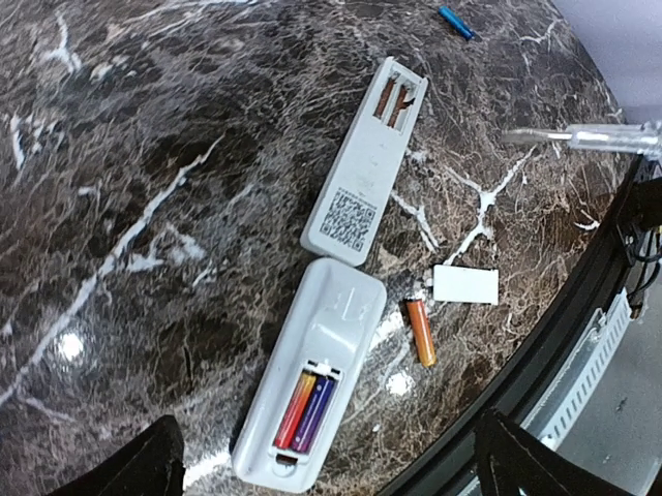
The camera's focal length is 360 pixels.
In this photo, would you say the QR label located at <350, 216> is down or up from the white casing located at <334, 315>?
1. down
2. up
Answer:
2
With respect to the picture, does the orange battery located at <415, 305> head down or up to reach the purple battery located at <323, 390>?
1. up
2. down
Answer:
2
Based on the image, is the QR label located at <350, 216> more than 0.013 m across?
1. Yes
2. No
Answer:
1
